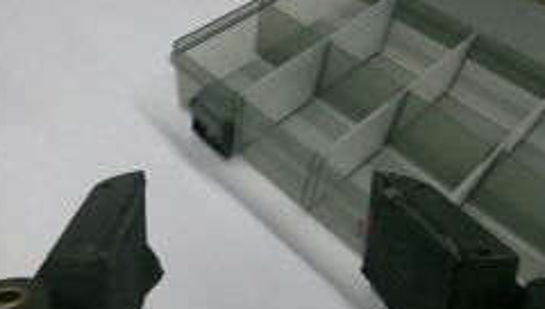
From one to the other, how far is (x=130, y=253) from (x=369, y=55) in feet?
0.844

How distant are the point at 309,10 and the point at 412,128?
114 millimetres

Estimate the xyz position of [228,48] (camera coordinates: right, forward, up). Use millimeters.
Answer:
(-25, 278, 59)

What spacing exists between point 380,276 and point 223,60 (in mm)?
208

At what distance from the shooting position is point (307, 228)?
0.765 ft

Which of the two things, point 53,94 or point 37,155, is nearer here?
point 37,155

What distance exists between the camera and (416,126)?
9.69 inches

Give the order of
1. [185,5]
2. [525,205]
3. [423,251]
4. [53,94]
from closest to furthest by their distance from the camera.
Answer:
[423,251] < [525,205] < [53,94] < [185,5]

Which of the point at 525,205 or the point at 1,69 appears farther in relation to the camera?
the point at 1,69

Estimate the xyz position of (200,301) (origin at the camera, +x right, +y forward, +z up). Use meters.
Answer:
(-0.030, 0.204, -0.062)

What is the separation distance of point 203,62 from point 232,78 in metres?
0.029

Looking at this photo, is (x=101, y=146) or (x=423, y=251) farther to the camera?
(x=101, y=146)

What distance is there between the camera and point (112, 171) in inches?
9.49

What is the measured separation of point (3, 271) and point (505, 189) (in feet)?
0.735

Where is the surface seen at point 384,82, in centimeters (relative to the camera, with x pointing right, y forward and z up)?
(5.3, 24.6, 3.4)

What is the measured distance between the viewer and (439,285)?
76mm

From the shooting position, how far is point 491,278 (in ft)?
0.237

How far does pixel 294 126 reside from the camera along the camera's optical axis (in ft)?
0.895

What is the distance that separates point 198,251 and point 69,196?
7.0cm

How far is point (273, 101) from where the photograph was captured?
25.2 centimetres

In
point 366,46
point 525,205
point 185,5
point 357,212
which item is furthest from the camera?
point 185,5

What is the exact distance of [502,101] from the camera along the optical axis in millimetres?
289

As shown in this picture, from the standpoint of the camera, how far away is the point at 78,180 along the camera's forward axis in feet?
0.770
